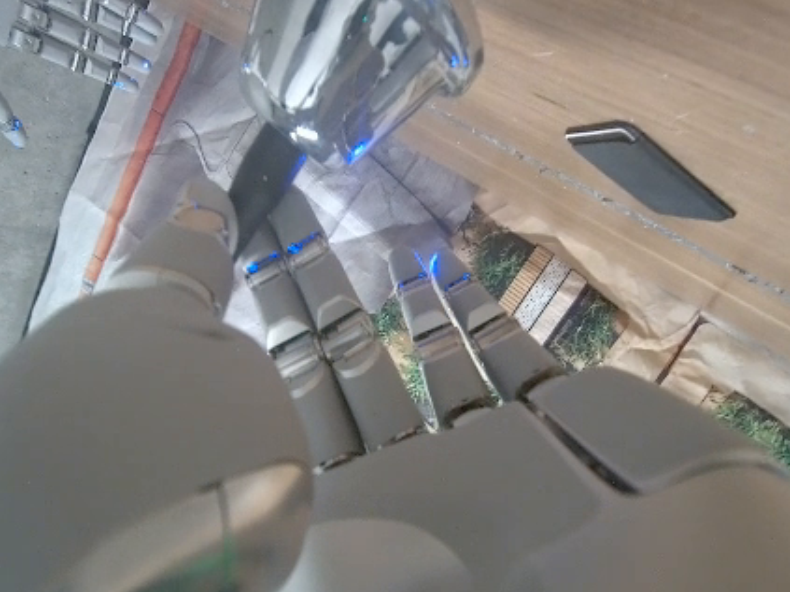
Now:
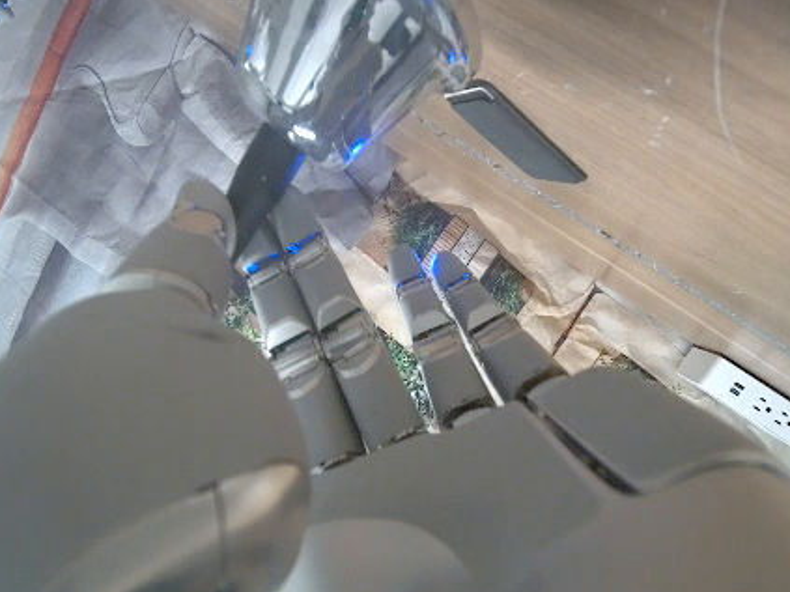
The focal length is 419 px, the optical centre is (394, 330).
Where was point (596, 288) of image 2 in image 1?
[702, 318]
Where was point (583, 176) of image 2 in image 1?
[731, 213]
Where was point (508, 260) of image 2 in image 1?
[599, 290]
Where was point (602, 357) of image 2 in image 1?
[712, 395]
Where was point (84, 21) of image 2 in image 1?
[183, 81]
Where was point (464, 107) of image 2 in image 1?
[589, 147]
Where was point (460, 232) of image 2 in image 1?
[544, 262]
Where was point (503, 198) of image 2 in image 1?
[601, 229]
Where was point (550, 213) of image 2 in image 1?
[662, 245]
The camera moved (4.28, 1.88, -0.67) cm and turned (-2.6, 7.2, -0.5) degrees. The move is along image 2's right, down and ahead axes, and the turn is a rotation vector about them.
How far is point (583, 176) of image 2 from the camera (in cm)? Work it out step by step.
In image 1: (731, 213)
Lens distortion: small, but non-square pixels can throw off triangulation
Depth ≈ 27.0 cm
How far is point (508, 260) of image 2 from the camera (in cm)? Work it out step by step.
In image 1: (599, 290)
Lens distortion: small
Corrected for the turn = (599, 290) rotated by (2.6, -7.2, 0.5) degrees = (538, 275)
Disparity in x = 538 - 508 = 30 px
Pixels from centre = 538 - 394 = 144 px
Depth = (focal length * move right - pixels from centre * move ahead) / disparity = (419 * 4.28 - 144 * (-0.67)) / 30 = (1793.32 - (-96.48)) / 30 = 1889.8 / 30 = 63.0 cm
